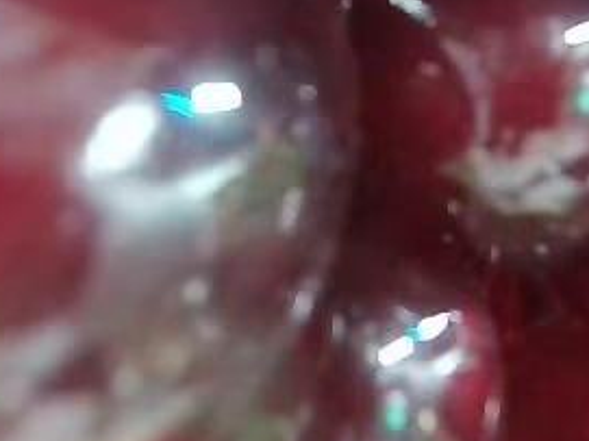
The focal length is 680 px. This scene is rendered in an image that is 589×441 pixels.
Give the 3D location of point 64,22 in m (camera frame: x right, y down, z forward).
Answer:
(-0.014, -0.013, 0.044)

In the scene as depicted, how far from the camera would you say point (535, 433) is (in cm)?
6.1

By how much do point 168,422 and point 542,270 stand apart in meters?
0.04

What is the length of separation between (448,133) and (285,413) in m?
0.03

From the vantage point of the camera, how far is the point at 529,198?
5.4cm

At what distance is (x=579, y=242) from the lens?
5.9 centimetres

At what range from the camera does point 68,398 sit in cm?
4.8

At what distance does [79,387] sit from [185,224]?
0.042 ft

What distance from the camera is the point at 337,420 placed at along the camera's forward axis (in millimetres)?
54

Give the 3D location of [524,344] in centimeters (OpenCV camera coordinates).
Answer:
(2.3, 1.2, 6.5)

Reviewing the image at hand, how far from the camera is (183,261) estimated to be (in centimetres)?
4.7

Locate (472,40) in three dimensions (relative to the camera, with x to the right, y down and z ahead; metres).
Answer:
(0.014, -0.014, 0.052)

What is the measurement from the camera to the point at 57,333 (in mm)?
46

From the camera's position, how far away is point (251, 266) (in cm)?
5.0

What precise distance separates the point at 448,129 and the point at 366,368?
2.0 cm

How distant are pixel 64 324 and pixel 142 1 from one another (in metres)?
0.02

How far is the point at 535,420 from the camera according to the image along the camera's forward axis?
0.200ft
